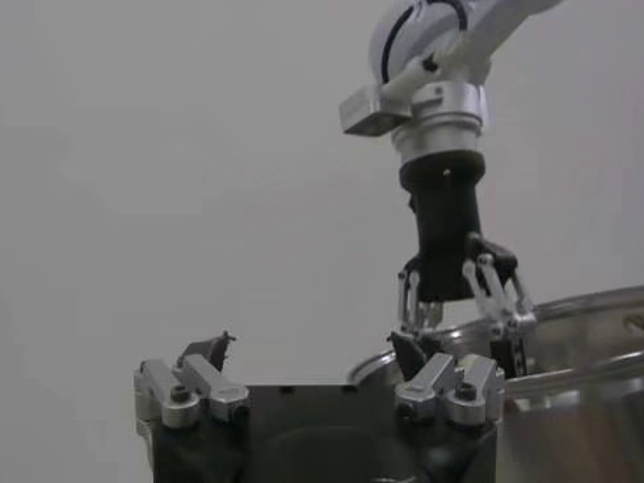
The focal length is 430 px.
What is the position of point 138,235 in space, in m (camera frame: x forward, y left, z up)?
(0.537, 0.236, 0.008)

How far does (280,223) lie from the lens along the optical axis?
1.911 feet

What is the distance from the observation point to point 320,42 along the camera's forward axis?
0.617 meters

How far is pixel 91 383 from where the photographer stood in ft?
1.679

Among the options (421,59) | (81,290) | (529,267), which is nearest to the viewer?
(421,59)

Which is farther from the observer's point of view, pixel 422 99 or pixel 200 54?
pixel 200 54

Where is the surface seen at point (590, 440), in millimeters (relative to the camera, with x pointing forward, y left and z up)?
(214, -128, -95)

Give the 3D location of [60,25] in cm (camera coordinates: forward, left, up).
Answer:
(52.9, 33.8, 27.9)

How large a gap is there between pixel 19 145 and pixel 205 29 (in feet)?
0.935

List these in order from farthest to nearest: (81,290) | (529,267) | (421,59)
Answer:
(529,267) > (81,290) > (421,59)

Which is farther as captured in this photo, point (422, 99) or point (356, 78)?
point (356, 78)

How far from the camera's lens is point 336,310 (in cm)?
59.2

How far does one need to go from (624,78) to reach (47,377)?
0.995 metres

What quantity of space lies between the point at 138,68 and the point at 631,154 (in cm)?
78.7

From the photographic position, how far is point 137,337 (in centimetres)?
52.8

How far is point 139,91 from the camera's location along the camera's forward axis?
549 mm

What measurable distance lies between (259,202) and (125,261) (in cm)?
18.9

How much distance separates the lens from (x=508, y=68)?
71.0 cm

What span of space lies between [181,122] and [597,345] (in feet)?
1.752

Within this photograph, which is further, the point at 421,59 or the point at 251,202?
the point at 251,202

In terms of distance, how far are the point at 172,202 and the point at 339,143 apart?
0.243 metres

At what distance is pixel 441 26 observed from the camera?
0.319 m

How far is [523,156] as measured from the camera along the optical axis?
0.705 meters
